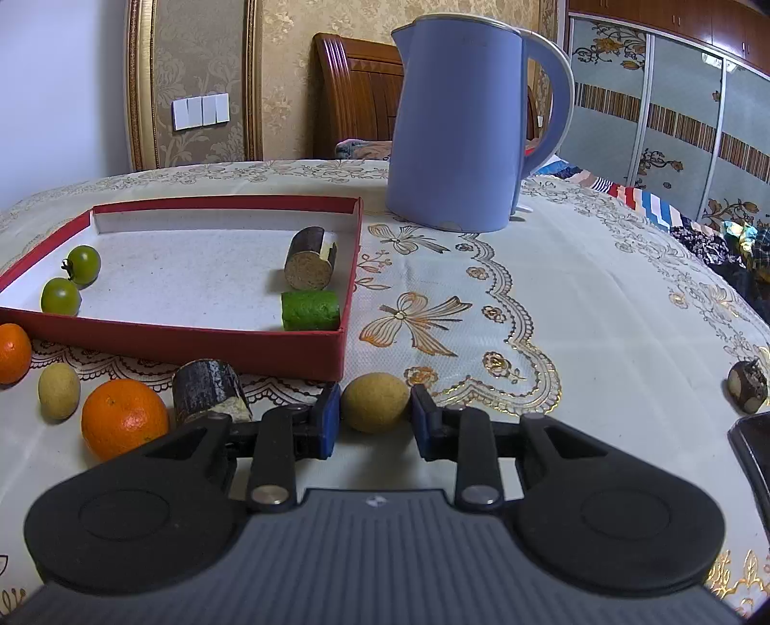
(1) Is the pixel column number of the dark cane chunk lower than that of the image's centre column?
Solution: yes
(2) To decrease the gap between the dark cane chunk and the blue kettle by moving only the dark cane chunk, do I sweep it left or right in the image?
Solution: right
(3) Suppose a depth sensor's output is colored so far things are bright and near things are dark. Which of the blue kettle or the dark cane chunk shows up darker?
Solution: the dark cane chunk
(4) Suppose a depth-based mist overlay is applied to the picture. Which of the dark cane chunk or the blue kettle would be hidden more by the mist?
Solution: the blue kettle
(5) Would placing the small yellow-tan round fruit at pixel (374, 402) require less free space than placing the blue kettle?
Solution: yes
